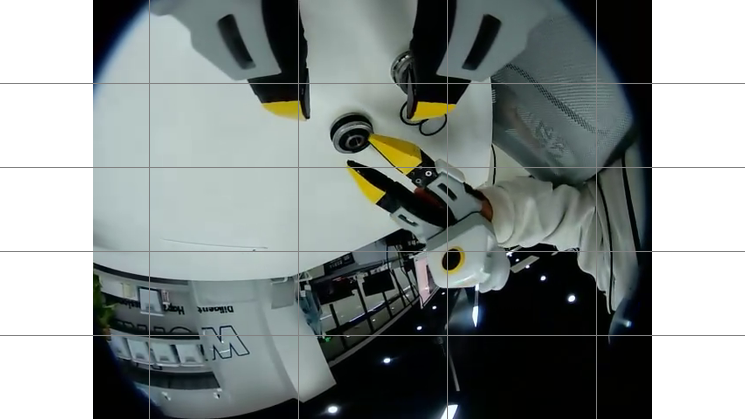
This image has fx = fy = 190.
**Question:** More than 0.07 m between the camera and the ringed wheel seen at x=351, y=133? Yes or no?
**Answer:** yes

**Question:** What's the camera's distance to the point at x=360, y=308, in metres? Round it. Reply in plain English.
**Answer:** Estimated at 3.9 m.

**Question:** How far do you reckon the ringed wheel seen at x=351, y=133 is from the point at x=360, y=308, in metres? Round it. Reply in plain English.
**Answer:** approx 4.5 m

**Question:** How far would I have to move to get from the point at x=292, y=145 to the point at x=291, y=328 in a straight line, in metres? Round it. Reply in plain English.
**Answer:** roughly 2.6 m

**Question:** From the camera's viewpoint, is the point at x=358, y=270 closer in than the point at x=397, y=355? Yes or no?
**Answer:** yes

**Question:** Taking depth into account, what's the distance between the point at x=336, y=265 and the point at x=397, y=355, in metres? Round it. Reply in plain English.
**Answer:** roughly 2.4 m

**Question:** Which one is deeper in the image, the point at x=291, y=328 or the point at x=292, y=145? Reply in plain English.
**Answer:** The point at x=291, y=328 is more distant.

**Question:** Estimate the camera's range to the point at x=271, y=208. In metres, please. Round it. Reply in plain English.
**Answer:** The point at x=271, y=208 sits about 0.3 m away.

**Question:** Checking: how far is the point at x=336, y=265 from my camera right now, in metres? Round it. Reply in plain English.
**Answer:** Somewhere near 2.3 m.

